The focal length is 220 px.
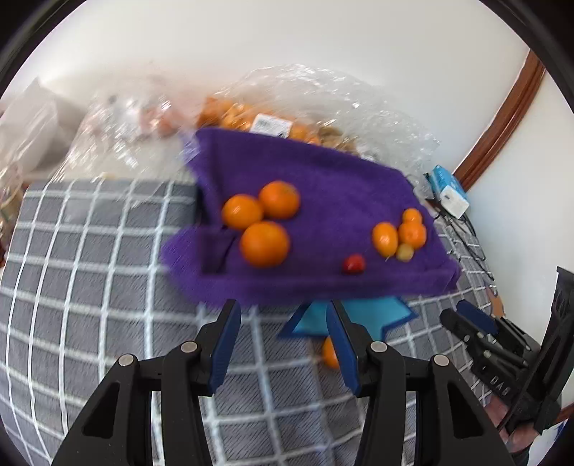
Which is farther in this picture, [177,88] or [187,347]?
[177,88]

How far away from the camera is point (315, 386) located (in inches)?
5.89

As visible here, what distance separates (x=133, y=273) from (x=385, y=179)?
377 millimetres

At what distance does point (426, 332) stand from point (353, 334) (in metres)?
0.207

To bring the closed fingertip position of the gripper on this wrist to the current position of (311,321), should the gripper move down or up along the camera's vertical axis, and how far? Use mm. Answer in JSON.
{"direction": "down", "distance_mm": 27}

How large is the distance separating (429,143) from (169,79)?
0.520 meters

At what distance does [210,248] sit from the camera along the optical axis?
164 millimetres

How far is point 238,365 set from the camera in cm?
14.5

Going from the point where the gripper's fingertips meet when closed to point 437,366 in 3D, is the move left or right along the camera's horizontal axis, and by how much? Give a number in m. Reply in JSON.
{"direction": "right", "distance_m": 0.056}

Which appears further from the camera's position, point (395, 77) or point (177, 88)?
point (395, 77)

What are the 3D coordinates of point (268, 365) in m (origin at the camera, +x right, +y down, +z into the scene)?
(-0.012, 0.088, 0.151)

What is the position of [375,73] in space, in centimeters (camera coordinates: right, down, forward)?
(18.4, -35.2, 30.7)

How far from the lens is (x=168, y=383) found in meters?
0.053

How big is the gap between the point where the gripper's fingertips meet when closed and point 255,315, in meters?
0.050

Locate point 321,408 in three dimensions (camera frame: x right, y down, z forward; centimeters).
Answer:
(3.0, 12.6, 14.0)

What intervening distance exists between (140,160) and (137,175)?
0.75 inches

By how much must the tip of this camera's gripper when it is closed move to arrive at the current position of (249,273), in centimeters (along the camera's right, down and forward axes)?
(-2.8, -1.4, 5.3)

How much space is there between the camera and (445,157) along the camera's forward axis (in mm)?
489

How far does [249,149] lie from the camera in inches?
10.03

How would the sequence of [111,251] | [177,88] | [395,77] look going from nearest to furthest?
[111,251], [177,88], [395,77]

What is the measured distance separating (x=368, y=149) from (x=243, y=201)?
0.275 m

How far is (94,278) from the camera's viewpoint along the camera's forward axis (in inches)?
5.33

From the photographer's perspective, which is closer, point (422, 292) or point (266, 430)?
point (266, 430)

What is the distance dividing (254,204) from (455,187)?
0.507 meters

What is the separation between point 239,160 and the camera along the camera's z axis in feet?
0.824

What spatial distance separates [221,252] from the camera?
0.588 ft

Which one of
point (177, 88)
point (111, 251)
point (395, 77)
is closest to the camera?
point (111, 251)
